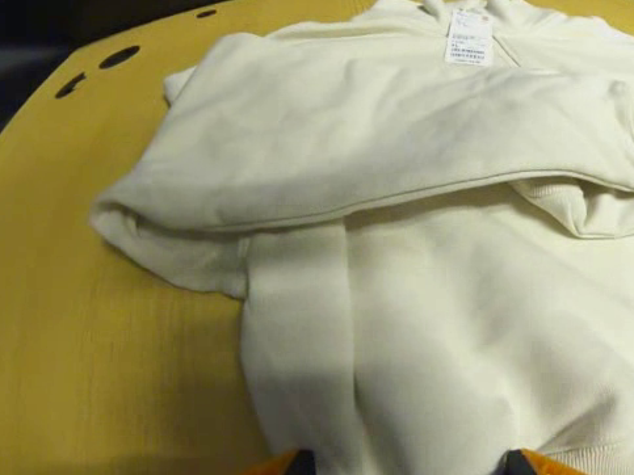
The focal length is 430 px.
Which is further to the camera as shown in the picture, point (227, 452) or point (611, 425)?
point (227, 452)

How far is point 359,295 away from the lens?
16.6 cm

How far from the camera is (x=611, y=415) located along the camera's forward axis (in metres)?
0.114

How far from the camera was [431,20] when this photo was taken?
0.330 metres

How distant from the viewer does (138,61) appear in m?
0.430

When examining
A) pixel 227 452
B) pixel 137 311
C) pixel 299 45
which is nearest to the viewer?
pixel 227 452

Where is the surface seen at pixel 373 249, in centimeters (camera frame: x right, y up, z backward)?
(2.4, -0.6, -17.9)

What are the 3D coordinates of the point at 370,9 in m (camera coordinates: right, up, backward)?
(0.039, 0.258, -0.359)

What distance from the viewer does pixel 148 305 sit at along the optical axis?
20.3 centimetres

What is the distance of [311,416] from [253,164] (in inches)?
5.38

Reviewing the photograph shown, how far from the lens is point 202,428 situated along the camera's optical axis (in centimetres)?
15.7

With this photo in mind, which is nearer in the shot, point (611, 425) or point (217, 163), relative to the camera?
point (611, 425)

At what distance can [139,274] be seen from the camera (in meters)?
0.217

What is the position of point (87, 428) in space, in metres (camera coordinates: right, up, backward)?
(-0.121, -0.100, -0.167)

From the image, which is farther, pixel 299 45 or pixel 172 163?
pixel 299 45

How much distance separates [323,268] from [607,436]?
13.9 centimetres

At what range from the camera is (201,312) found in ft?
0.633

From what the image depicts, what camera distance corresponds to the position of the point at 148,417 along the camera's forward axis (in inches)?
6.47

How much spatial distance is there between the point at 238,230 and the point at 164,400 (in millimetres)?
94

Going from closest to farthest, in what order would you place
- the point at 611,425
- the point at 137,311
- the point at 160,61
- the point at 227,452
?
the point at 611,425
the point at 227,452
the point at 137,311
the point at 160,61

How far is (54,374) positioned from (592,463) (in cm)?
26.6

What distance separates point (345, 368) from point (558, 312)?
0.087 m

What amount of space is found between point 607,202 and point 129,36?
62.5 cm
